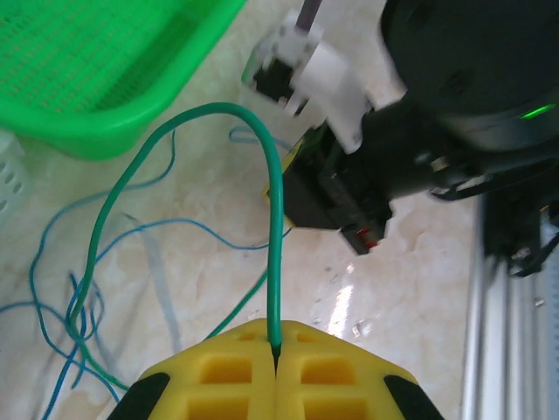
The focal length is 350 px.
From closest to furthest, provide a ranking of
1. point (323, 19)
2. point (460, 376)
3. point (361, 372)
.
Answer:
point (361, 372) < point (460, 376) < point (323, 19)

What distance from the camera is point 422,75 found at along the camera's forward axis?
109 millimetres

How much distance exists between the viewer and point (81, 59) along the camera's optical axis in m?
0.298

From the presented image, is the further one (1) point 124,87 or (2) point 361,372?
(1) point 124,87

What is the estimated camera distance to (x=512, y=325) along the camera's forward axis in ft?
1.078

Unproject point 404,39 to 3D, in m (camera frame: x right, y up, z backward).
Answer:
(0.043, 0.057, -0.112)

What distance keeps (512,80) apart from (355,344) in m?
0.235

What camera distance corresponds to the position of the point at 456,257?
34.2 centimetres

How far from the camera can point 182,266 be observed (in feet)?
0.864

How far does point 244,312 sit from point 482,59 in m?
0.222

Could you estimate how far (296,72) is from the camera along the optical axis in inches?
6.91

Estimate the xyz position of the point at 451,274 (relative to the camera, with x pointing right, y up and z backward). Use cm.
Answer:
(17.3, -6.0, -33.3)

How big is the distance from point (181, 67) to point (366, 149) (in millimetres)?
123

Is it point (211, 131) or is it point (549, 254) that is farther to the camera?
point (549, 254)

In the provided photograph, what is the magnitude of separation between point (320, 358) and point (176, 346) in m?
0.199

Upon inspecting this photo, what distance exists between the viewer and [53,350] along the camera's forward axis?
0.220 meters

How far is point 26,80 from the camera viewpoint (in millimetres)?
277
